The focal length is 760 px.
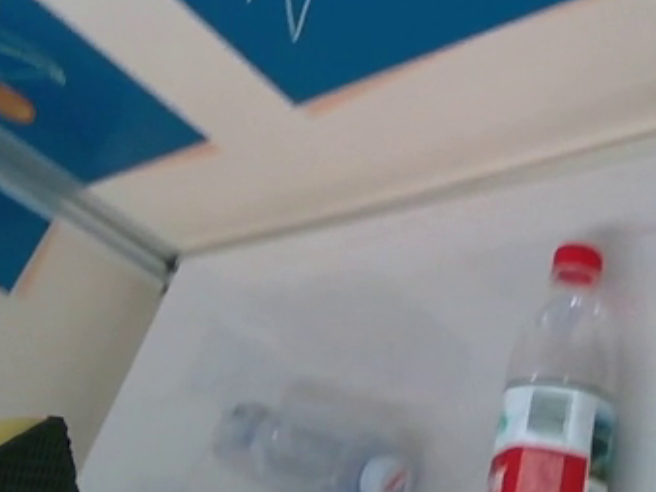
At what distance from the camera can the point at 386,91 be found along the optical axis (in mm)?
609

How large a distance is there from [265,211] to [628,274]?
447mm

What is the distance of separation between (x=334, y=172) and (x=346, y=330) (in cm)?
16.1

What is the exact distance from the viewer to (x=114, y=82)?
0.721 metres

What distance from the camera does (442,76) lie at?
0.572 metres

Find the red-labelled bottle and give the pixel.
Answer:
(550, 465)

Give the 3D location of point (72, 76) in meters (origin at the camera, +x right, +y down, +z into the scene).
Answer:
(-0.238, -0.161, 0.737)

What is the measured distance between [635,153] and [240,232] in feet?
1.568

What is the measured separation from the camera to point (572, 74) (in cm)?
52.5

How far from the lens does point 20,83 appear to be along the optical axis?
777 mm

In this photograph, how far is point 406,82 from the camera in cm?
59.2

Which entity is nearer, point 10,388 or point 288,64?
point 288,64

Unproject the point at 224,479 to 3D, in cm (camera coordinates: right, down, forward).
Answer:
(-8.3, 19.3, 66.2)

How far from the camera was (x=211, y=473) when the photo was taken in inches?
26.77

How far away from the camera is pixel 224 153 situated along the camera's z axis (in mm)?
765

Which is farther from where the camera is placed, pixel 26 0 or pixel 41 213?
pixel 41 213

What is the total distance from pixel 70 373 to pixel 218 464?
32.4cm

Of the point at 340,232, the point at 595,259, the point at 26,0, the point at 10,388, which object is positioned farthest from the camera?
the point at 10,388
